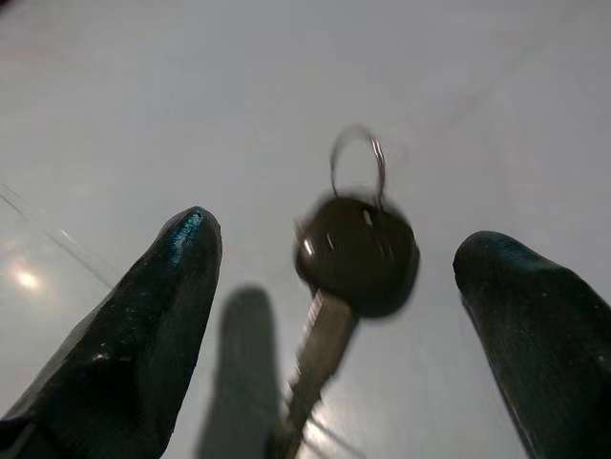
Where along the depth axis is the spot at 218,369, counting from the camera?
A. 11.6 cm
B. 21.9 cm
A. 11.6 cm

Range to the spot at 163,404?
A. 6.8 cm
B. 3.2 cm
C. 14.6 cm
A. 6.8 cm

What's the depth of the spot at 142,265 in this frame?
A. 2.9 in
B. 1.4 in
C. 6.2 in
A. 2.9 in

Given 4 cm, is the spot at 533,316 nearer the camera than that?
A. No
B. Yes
A. No

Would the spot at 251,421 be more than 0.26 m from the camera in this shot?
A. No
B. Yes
A. No

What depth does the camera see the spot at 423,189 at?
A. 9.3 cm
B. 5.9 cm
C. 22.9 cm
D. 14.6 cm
D. 14.6 cm

